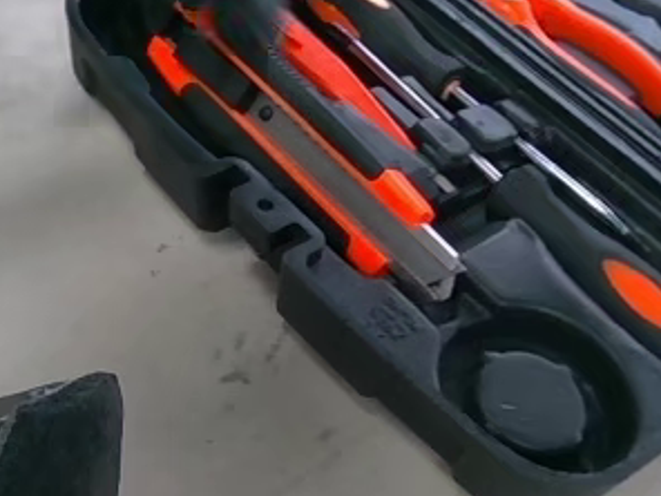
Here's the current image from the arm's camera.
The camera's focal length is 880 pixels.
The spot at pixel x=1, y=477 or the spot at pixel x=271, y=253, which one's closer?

spot at pixel x=1, y=477

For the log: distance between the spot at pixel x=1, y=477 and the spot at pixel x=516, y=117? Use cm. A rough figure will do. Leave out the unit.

28

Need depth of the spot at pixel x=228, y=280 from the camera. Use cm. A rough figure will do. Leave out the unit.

27

